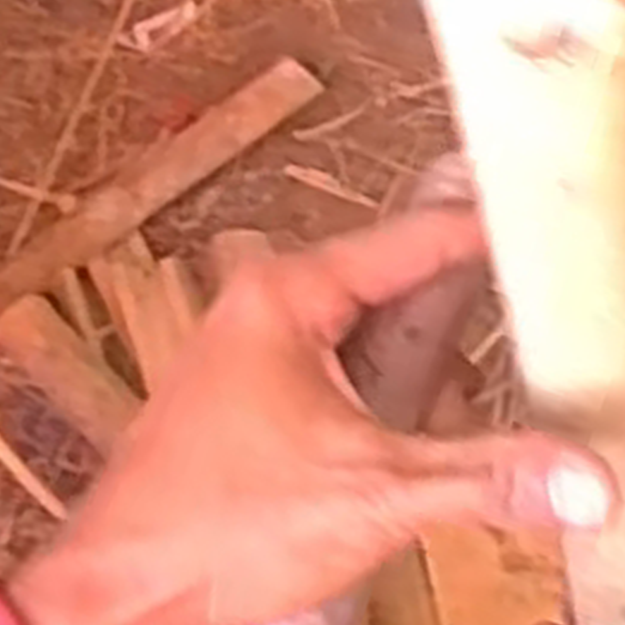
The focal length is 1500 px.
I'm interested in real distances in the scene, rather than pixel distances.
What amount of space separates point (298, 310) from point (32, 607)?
3.44 inches

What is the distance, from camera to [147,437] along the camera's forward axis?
1.095ft

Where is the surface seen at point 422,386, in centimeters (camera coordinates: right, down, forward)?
(2.7, 1.8, 36.1)

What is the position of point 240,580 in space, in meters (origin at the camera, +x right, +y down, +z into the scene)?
(-0.015, 0.057, 0.314)

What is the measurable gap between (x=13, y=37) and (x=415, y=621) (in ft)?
1.63

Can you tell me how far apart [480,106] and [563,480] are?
0.08 metres

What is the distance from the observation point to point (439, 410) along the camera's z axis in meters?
0.37

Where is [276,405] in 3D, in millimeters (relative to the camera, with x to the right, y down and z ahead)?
(-8, 20, 326)

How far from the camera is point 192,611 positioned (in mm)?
315

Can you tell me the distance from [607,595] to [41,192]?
2.044 feet

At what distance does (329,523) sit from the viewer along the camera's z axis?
1.027ft

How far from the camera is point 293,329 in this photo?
0.34 meters

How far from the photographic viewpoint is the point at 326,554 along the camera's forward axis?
0.31 metres

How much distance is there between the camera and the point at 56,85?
1000 millimetres

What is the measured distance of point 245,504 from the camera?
315 mm

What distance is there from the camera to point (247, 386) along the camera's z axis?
1.077 feet
